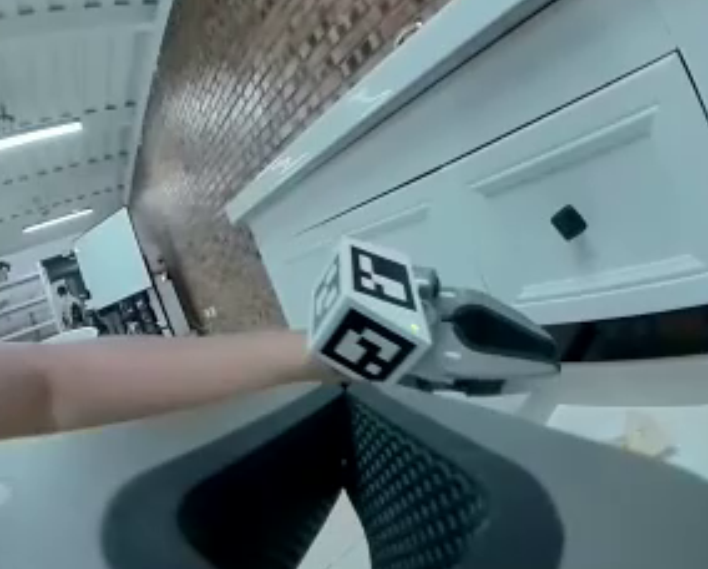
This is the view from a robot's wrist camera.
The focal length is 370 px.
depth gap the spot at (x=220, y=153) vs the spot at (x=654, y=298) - 186.8 centimetres
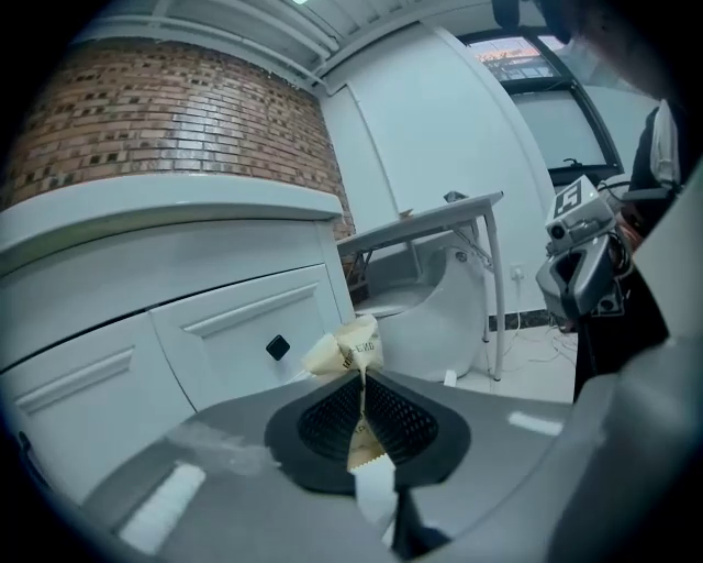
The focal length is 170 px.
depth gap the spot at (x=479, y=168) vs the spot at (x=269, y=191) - 55.3 centimetres
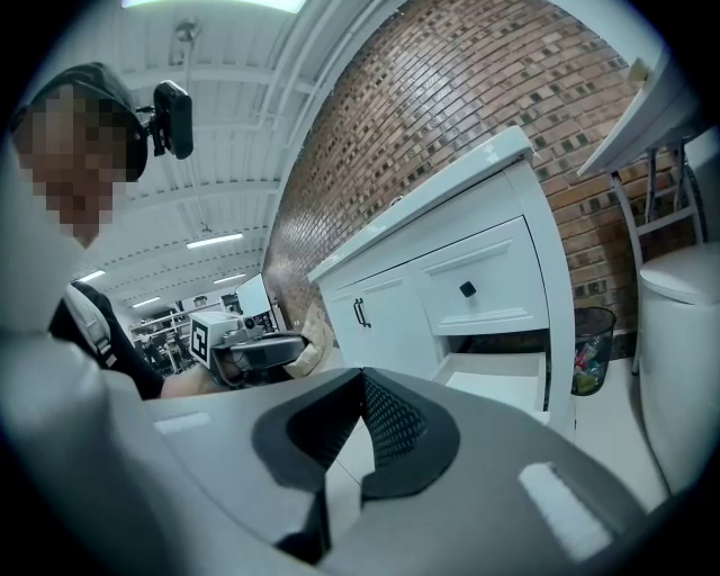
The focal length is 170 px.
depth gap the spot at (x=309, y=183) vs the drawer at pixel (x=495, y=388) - 148.5 centimetres
